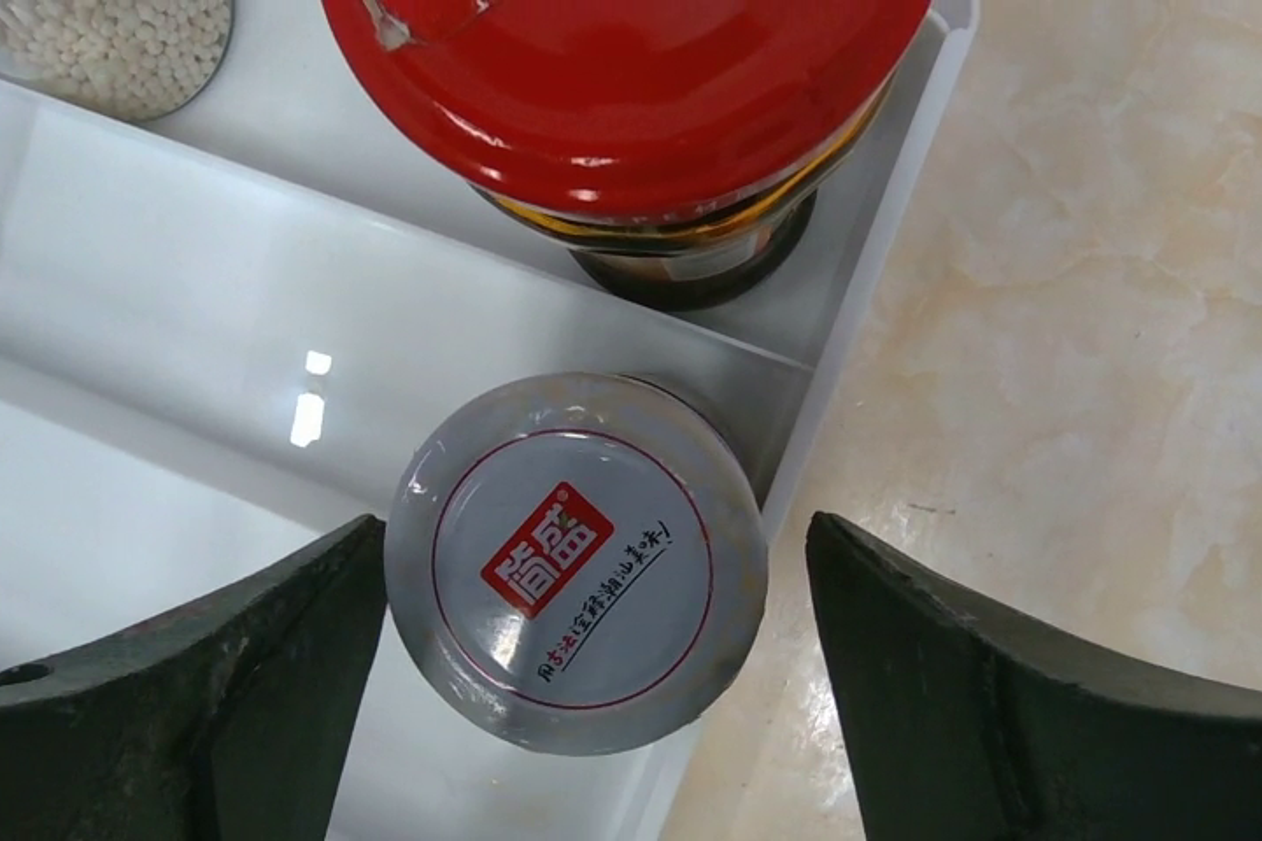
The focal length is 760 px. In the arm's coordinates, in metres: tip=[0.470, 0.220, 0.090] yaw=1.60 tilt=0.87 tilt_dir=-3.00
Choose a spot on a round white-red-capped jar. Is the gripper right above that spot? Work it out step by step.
Round white-red-capped jar: pixel (577, 563)
Where the gripper would land: (599, 530)
Error right in the picture: about 0.002 m
Error up in the picture: about 0.000 m
Picture right, in the arm's axes = (cos(yaw), sin(yaw)) = (cos(1.60), sin(1.60)) = (-0.029, 1.000)
Picture up, in the arm's axes = (-sin(yaw), cos(yaw)) = (-1.000, -0.029)
Move = error right * picture right + error up * picture up = 0.002 * (-0.029, 1.000) + 0.000 * (-1.000, -0.029) = (0.000, 0.002) m
Goal = tip + move = (0.470, 0.220) + (0.000, 0.002) = (0.470, 0.222) m
Distance to move = sqrt(0.000^2 + 0.002^2) = 0.002 m
Lined up (within 0.02 m)? 0.002 < 0.02, so yes
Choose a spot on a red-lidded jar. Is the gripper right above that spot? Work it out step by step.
Red-lidded jar: pixel (630, 88)
Where the gripper would land: (599, 530)
Error right in the picture: about 0.015 m
Error up in the picture: about 0.053 m
Picture right, in the arm's axes = (cos(yaw), sin(yaw)) = (cos(1.60), sin(1.60)) = (-0.029, 1.000)
Picture up, in the arm's axes = (-sin(yaw), cos(yaw)) = (-1.000, -0.029)
Move = error right * picture right + error up * picture up = 0.015 * (-0.029, 1.000) + 0.053 * (-1.000, -0.029) = (-0.053, 0.013) m
Goal = tip + move = (0.470, 0.220) + (-0.053, 0.013) = (0.417, 0.233) m
Distance to move = sqrt((-0.053)^2 + 0.013^2) = 0.055 m
Lined up (within 0.02 m)? 0.055 >= 0.02, so no
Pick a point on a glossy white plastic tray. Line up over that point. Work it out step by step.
Glossy white plastic tray: pixel (141, 298)
Where the gripper would land: (599, 530)
Error right in the picture: about -0.151 m
Error up in the picture: about 0.058 m
Picture right, in the arm's axes = (cos(yaw), sin(yaw)) = (cos(1.60), sin(1.60)) = (-0.029, 1.000)
Picture up, in the arm's axes = (-sin(yaw), cos(yaw)) = (-1.000, -0.029)
Move = error right * picture right + error up * picture up = -0.151 * (-0.029, 1.000) + 0.058 * (-1.000, -0.029) = (-0.054, -0.153) m
Goal = tip + move = (0.470, 0.220) + (-0.054, -0.153) = (0.416, 0.067) m
Distance to move = sqrt((-0.054)^2 + (-0.153)^2) = 0.162 m
Already lined up (within 0.02 m)? 0.162 >= 0.02, so no
